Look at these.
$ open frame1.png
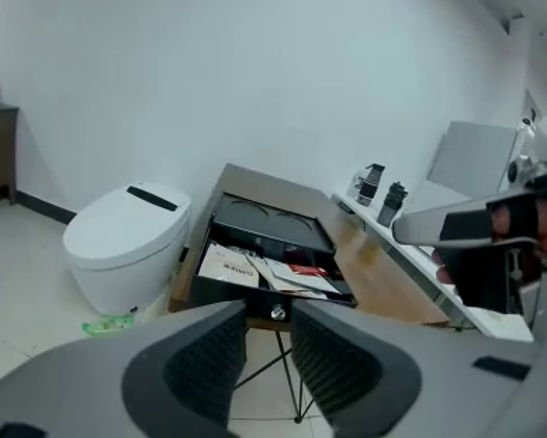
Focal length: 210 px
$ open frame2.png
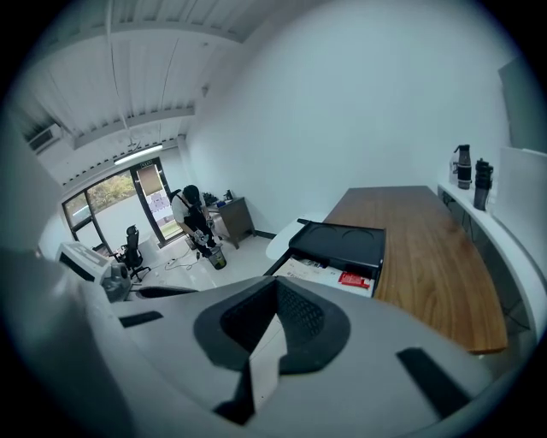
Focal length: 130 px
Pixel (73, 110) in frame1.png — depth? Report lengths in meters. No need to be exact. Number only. 0.86
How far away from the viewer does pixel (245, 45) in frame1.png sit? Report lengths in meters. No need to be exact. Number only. 0.87
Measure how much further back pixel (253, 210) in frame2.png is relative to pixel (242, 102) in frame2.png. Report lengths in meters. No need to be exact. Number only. 0.77
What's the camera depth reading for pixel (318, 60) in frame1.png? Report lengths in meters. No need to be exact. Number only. 0.94
